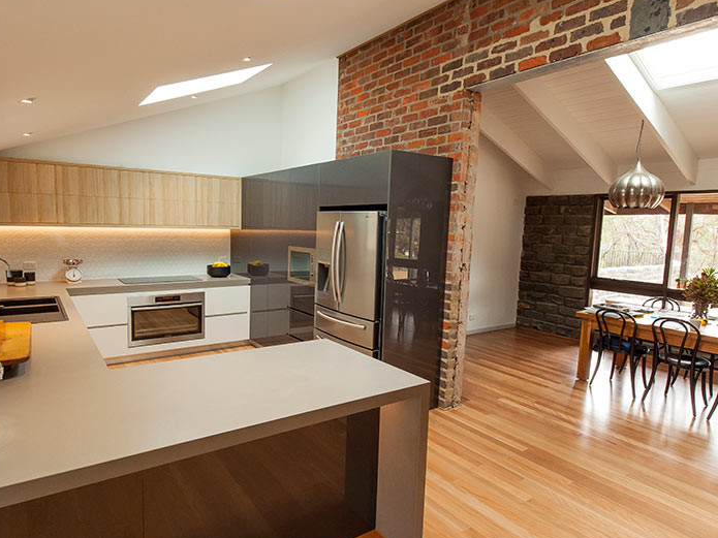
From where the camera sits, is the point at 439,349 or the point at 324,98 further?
the point at 324,98

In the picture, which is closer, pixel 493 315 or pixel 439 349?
pixel 439 349

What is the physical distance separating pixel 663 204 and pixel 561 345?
7.22ft

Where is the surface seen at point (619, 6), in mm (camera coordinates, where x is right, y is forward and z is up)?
(1481, 2760, 1519)

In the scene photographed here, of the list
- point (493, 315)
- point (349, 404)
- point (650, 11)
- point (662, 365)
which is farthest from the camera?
point (493, 315)

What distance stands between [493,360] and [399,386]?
12.9 feet

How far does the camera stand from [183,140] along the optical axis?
5296 mm

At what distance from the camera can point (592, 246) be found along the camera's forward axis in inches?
265

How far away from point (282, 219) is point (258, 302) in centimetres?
111

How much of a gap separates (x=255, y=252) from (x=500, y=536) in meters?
3.88

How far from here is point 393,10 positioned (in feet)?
11.7

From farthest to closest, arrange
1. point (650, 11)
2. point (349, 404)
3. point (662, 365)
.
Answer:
point (662, 365) → point (650, 11) → point (349, 404)

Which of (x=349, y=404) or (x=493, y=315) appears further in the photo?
(x=493, y=315)

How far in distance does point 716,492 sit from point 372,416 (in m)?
2.35

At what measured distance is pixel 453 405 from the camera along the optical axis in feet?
13.0

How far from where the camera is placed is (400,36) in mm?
4151

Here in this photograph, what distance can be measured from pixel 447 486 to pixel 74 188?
4.50 m

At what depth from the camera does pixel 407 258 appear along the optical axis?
361cm

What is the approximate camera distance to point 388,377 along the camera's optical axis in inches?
81.1

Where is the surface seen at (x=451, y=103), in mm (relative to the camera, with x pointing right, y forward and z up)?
(736, 3723, 1353)

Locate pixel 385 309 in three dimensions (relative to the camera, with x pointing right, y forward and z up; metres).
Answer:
(0.20, 3.61, -0.33)

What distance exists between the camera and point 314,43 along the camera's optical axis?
381 cm

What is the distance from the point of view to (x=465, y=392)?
4.34m
